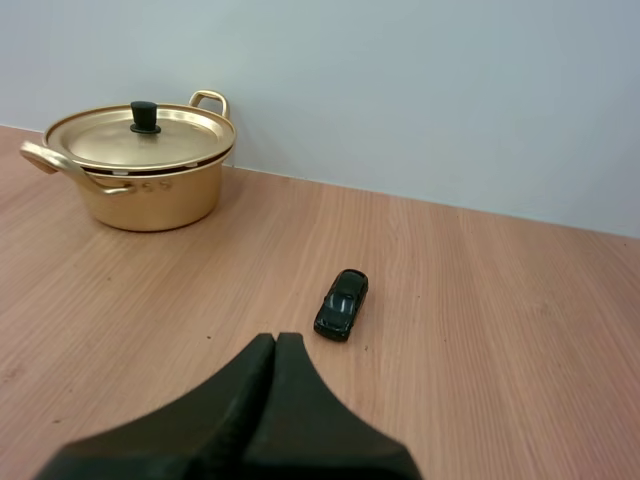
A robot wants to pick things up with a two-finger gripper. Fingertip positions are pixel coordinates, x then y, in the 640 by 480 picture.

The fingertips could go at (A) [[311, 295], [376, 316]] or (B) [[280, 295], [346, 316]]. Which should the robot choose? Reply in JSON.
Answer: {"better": "A", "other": "finger_hits_object"}

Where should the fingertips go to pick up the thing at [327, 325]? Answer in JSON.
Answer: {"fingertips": [[312, 298], [372, 319]]}

